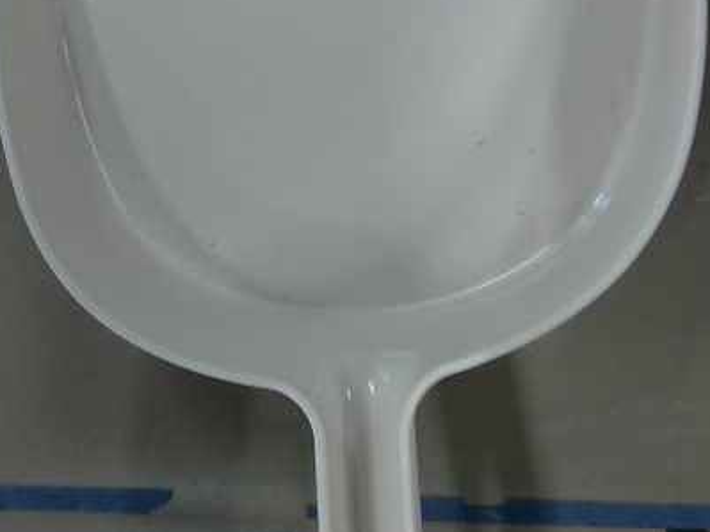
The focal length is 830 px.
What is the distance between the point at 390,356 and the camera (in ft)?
0.83

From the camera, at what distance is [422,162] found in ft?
1.00

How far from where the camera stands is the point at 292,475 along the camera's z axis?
1.054ft

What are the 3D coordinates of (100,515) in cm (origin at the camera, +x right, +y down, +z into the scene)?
(-10.0, 9.8, 33.2)

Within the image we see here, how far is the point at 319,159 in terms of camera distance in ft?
1.01

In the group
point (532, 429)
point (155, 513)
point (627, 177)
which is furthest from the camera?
point (155, 513)

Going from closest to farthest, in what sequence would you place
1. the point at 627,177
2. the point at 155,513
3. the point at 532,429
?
1. the point at 627,177
2. the point at 532,429
3. the point at 155,513

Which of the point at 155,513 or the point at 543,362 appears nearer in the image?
the point at 543,362

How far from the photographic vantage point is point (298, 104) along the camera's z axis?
309mm

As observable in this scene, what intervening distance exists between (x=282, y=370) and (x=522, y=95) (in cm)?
13.3

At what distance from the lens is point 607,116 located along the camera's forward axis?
0.29m

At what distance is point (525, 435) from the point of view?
0.31 meters

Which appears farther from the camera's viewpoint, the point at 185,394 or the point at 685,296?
the point at 185,394

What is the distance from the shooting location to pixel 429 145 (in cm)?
30.3

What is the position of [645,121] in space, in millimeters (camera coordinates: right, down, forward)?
(101, -50, 283)

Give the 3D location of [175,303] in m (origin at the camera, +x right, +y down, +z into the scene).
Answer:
(-0.062, 0.013, 0.294)

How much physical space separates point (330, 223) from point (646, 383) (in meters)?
0.13

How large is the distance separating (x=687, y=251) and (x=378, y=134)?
0.12 m

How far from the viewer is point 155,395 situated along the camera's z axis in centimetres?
32.6

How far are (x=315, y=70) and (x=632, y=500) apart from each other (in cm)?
20.0

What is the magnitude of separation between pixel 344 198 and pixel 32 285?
126 millimetres

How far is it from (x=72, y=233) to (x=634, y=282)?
202 mm

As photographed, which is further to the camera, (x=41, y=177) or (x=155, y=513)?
(x=155, y=513)
